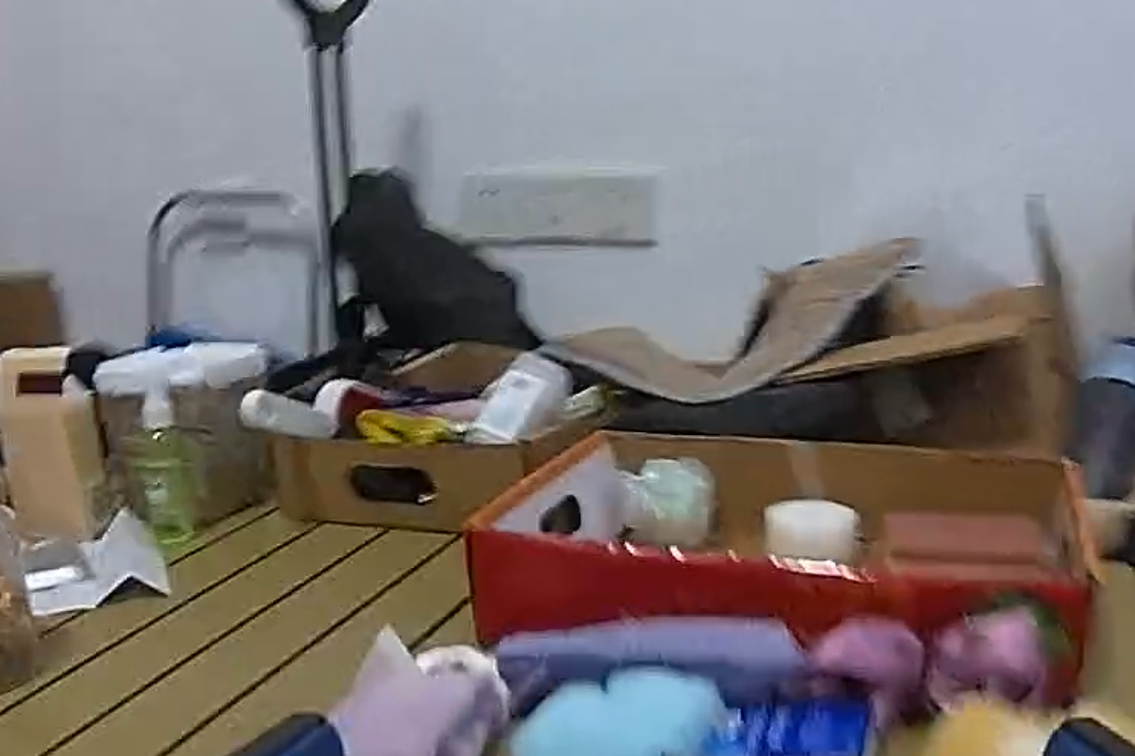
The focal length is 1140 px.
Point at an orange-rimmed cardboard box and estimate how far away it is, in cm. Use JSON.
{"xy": [546, 555], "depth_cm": 58.5}
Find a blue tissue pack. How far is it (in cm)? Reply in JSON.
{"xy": [784, 755], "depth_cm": 45.9}
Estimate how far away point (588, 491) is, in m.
0.756
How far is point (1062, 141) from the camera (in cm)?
120.5
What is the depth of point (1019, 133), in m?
1.216
